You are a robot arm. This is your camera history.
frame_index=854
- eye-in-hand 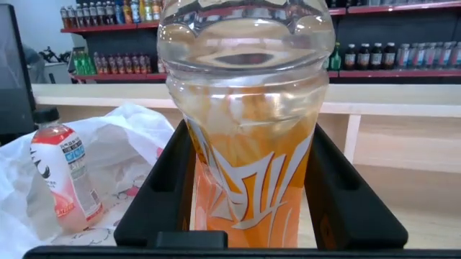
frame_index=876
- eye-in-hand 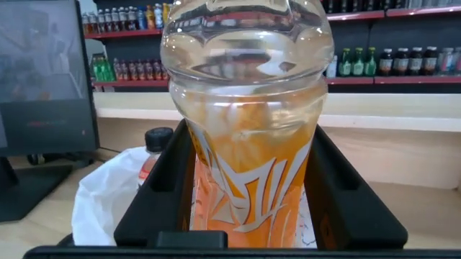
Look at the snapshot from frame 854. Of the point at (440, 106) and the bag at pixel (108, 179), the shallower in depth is the point at (440, 106).
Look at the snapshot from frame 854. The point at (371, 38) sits 166 centimetres from the camera.
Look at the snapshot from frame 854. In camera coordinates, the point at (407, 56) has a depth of 148 centimetres.
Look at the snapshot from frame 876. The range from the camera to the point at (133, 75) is 186 centimetres.
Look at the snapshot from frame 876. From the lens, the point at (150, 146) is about 24 centimetres away.
